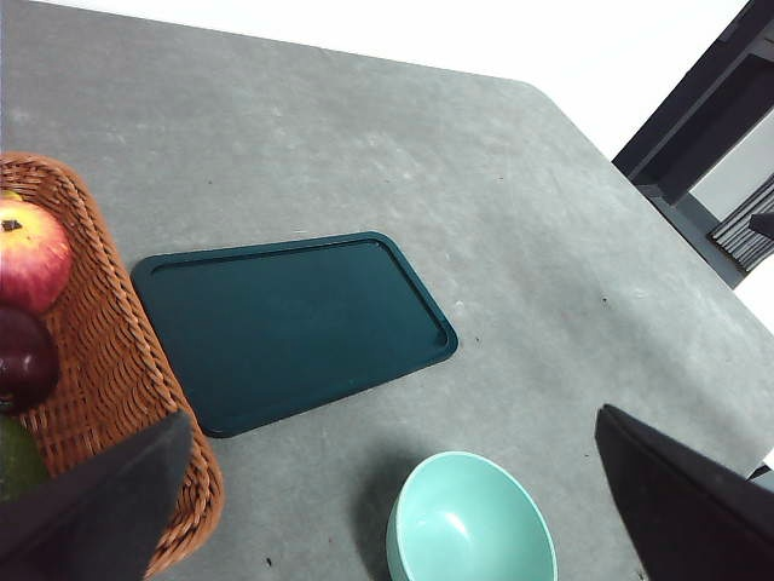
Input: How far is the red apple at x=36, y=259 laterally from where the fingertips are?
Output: left by 20.9 centimetres
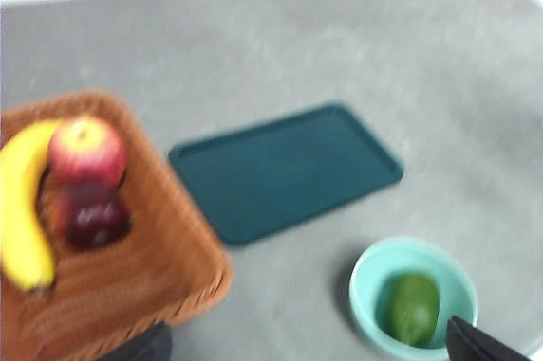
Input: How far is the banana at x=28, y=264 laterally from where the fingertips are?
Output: left by 23.5 centimetres
